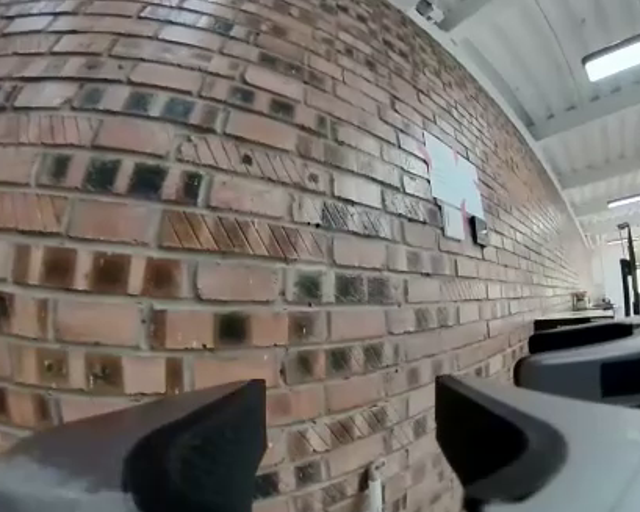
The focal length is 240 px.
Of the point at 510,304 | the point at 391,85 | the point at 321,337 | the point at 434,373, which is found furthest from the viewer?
the point at 510,304

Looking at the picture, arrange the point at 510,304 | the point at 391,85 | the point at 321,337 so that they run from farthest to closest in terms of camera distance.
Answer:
1. the point at 510,304
2. the point at 391,85
3. the point at 321,337

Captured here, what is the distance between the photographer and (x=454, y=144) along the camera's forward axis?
0.660m

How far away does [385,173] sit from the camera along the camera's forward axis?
0.474m

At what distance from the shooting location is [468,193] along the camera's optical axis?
25.16 inches

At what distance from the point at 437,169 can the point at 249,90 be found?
49.2 cm

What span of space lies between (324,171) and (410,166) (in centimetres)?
24.6

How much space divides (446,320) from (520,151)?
146.4 centimetres

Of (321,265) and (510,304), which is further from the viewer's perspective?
(510,304)

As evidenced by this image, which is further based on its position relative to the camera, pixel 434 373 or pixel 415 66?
pixel 415 66

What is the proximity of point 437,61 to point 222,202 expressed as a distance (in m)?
1.070

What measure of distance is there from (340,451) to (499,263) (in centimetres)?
75.0

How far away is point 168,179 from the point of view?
0.286 meters

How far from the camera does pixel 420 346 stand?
0.436 m

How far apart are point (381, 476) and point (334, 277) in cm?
39.4

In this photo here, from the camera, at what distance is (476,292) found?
0.571 meters

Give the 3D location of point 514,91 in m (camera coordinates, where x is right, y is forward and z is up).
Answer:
(1.552, 1.345, 1.389)

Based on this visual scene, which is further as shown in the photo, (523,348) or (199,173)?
(523,348)

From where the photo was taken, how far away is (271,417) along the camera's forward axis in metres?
0.288

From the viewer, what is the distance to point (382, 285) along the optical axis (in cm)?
41.6

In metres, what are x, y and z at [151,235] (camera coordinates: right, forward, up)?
(-0.210, 0.267, 0.026)

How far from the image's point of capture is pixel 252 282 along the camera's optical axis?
0.316 meters

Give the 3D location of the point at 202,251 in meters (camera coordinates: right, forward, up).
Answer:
(-0.151, 0.293, 0.006)
